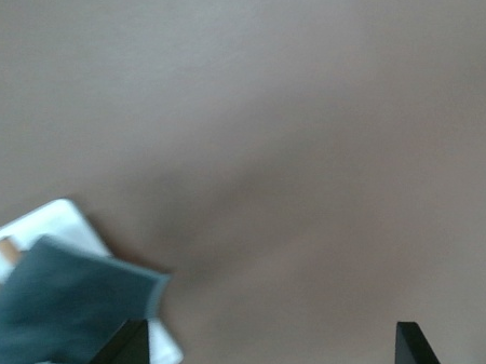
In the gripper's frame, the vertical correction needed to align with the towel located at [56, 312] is 8 cm down.
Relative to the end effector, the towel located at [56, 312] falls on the left.
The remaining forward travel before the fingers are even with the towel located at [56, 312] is 21 cm.
